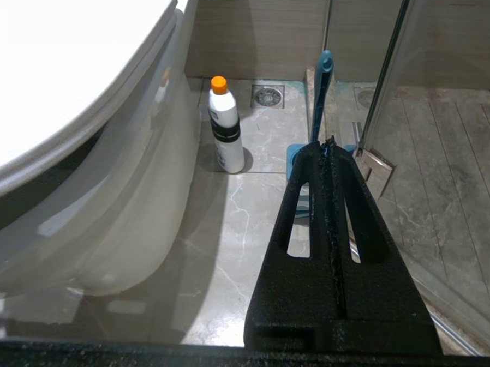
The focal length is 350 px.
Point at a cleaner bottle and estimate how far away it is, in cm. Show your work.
Pixel: (222, 101)
Opposite edges: (211, 126), (238, 122)
Size in pixels = sqrt((238 - 211)^2 + (126 - 122)^2) = 27 px
True size: about 6.0 cm
Depth = focal length * true size / size in pixels = 350 * 6.0 / 27 = 77.8 cm
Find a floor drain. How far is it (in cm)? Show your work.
Pixel: (268, 98)
Opposite edges: (253, 96), (283, 97)
Size in pixels = sqrt((283 - 253)^2 + (97 - 96)^2) = 30 px
True size: about 9.3 cm
Depth = focal length * true size / size in pixels = 350 * 9.3 / 30 = 108.5 cm
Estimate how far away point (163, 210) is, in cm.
70.4
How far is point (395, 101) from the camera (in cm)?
44.5
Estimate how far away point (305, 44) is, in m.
1.004
